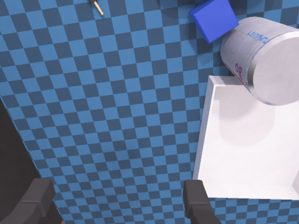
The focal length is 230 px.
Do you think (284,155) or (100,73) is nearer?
(100,73)

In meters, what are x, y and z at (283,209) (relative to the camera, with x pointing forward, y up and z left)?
(0.471, -0.199, -0.274)

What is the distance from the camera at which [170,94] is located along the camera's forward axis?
34.9 centimetres

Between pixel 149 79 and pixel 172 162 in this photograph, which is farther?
pixel 172 162

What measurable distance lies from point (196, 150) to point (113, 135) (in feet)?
0.477

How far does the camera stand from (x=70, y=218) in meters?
0.495

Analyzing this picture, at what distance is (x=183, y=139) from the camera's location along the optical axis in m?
0.389

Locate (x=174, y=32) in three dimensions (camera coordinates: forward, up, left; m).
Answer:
(0.305, 0.105, -0.033)

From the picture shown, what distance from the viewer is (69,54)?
0.322 meters

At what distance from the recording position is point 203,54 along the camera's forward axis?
1.045 feet

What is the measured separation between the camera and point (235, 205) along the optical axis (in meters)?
0.468

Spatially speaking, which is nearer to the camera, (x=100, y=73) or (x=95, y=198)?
(x=100, y=73)

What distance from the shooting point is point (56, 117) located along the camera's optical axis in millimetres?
371

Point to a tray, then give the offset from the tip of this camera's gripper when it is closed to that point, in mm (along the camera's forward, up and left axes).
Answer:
(247,144), offset (269, -17, -182)

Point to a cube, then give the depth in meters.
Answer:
[214,19], 0.260 meters

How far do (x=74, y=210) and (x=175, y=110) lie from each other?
313mm

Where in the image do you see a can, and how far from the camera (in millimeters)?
(264, 59), 210 millimeters

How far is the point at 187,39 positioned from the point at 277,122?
200 millimetres

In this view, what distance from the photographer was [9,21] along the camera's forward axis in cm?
30.1

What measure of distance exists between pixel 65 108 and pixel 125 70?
11.7cm
